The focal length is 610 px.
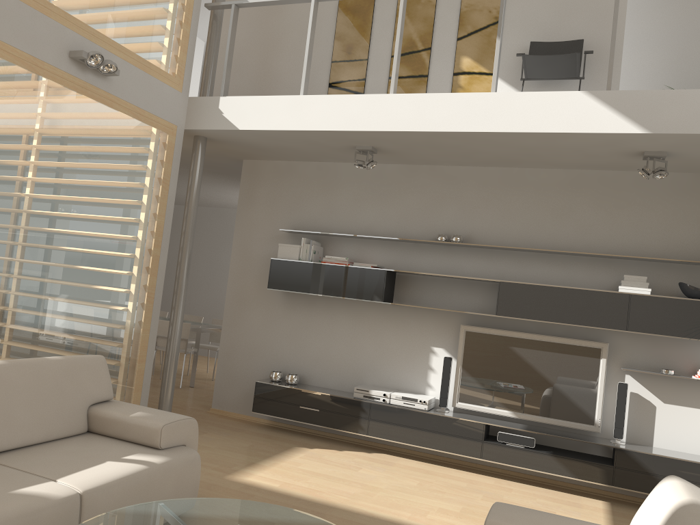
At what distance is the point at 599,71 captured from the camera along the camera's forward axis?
17.3 ft

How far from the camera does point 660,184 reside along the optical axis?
5026 millimetres

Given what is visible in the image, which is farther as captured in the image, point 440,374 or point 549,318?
point 440,374

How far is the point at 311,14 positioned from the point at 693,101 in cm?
304

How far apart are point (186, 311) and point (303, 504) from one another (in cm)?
769

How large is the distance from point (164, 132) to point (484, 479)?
157 inches

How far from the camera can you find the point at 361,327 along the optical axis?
19.2 ft

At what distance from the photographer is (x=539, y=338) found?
17.0 feet

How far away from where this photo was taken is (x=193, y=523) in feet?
8.26

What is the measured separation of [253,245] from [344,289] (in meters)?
1.28

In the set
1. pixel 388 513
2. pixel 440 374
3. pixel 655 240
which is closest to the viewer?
pixel 388 513

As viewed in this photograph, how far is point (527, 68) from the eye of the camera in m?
5.14

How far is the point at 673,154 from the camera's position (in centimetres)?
451

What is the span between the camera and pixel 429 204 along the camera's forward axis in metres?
5.73

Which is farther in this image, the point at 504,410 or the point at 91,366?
the point at 504,410

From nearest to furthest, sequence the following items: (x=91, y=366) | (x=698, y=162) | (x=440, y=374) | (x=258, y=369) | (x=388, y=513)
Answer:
(x=91, y=366)
(x=388, y=513)
(x=698, y=162)
(x=440, y=374)
(x=258, y=369)

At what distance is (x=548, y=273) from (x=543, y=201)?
64cm

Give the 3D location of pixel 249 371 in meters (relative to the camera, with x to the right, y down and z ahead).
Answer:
(-1.03, 1.12, 6.25)

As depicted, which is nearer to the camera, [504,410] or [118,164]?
[118,164]

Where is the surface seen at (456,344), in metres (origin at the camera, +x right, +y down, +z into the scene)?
(0.97, 0.75, 5.51)

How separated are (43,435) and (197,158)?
311 cm

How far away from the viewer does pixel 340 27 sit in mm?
6233

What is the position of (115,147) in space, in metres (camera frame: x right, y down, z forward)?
(-1.83, -0.89, 4.73)
